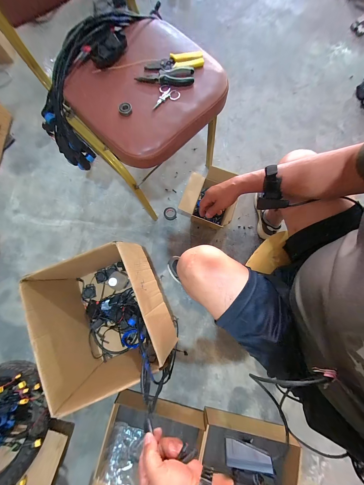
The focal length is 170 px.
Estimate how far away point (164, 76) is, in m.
0.457
